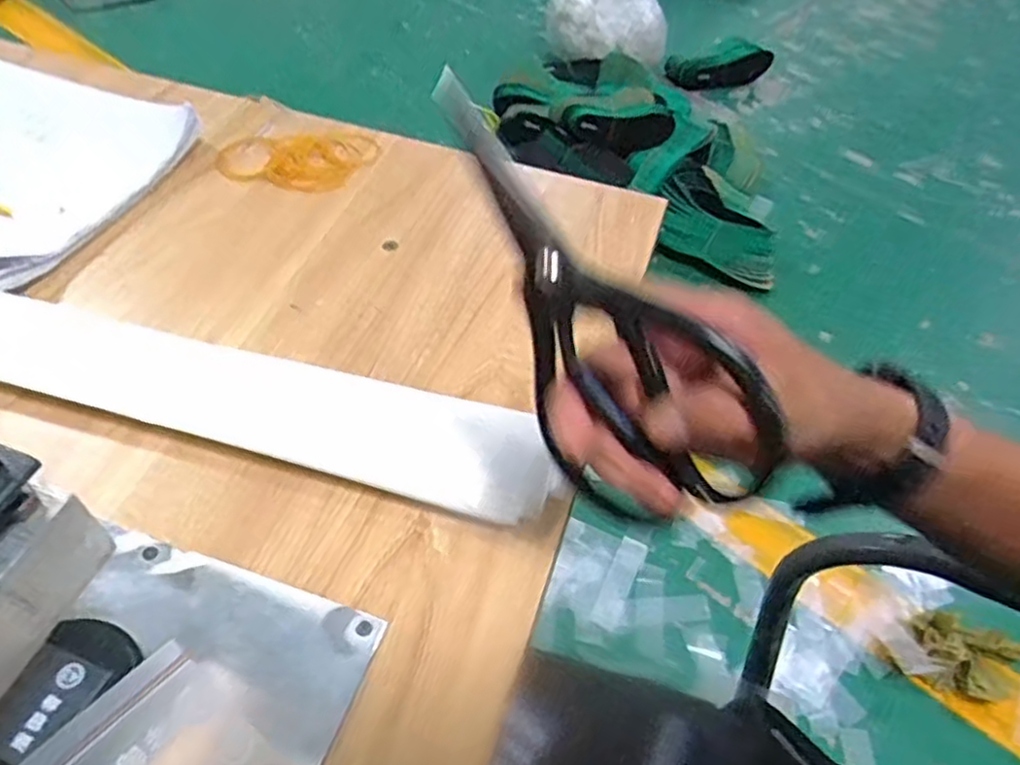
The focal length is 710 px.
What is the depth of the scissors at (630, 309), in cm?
28.2
